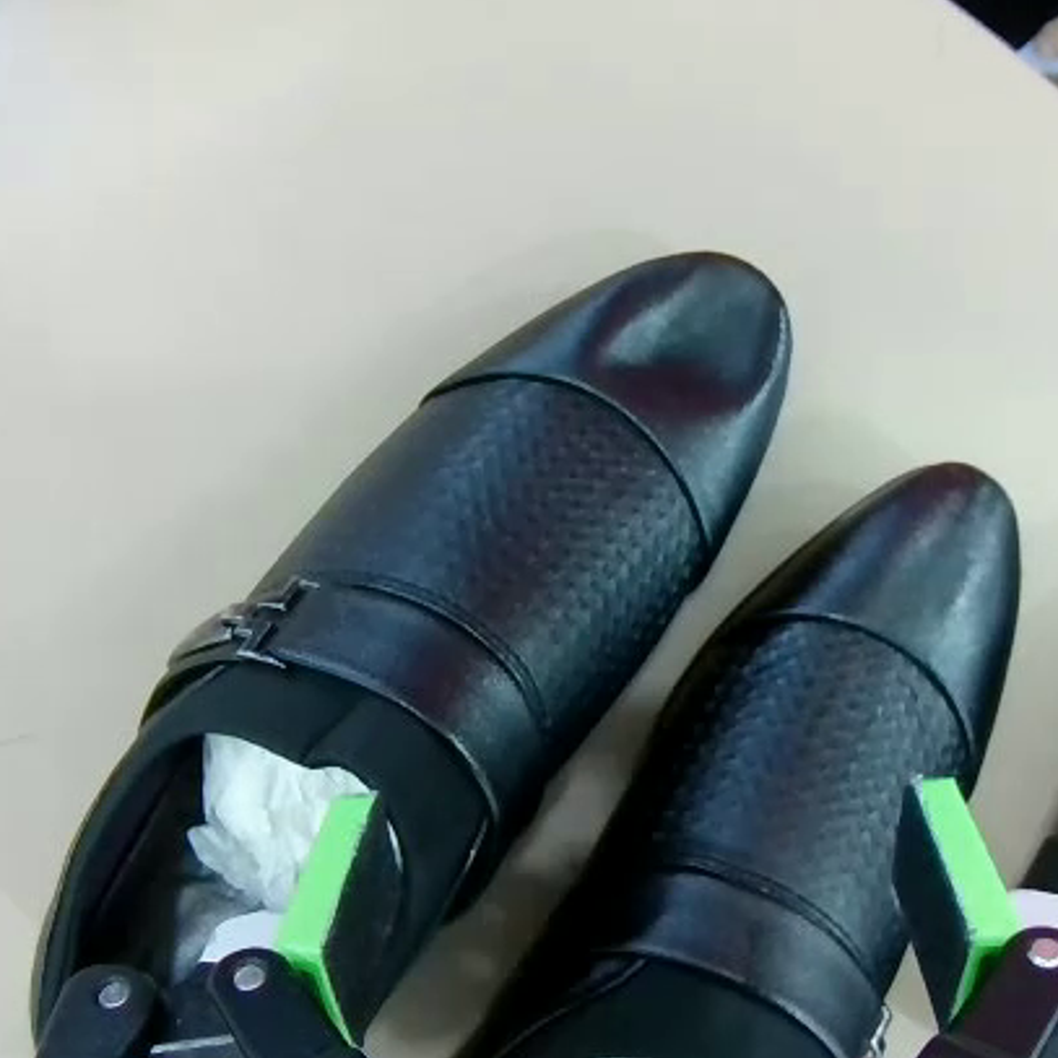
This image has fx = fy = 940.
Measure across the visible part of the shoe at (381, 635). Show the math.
True size ≈ 7.6 cm
Edges: (279, 562), (559, 765)
Apparent size = √((559 − 279)² + (765 − 562)²) = 346 px
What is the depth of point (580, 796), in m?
0.253
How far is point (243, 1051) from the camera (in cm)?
8.0
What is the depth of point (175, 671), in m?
0.179
